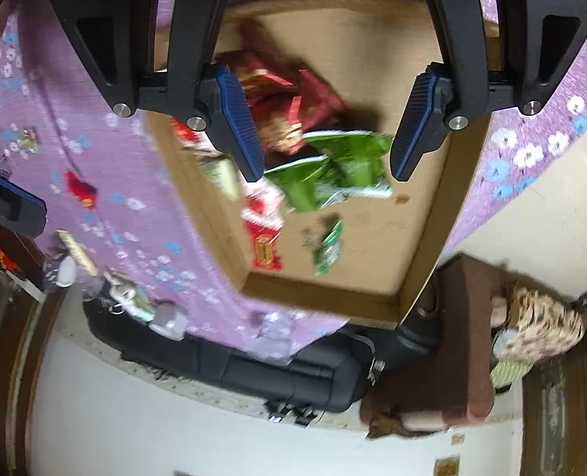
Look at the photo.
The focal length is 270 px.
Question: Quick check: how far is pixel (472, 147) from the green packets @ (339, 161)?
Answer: about 77 mm

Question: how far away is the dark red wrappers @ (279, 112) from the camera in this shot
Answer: about 133 mm

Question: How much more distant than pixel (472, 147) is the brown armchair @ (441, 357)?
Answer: about 940 mm

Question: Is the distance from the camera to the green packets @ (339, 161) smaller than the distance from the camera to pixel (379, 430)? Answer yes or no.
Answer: yes

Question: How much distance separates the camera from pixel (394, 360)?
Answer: about 1272 mm

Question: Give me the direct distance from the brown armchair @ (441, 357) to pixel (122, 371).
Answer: about 1931 mm

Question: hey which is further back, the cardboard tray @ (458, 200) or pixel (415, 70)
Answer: the cardboard tray @ (458, 200)

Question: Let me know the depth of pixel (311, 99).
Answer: about 132 mm

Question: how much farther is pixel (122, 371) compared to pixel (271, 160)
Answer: about 1219 mm

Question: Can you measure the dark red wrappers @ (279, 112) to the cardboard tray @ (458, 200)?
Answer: about 117 mm

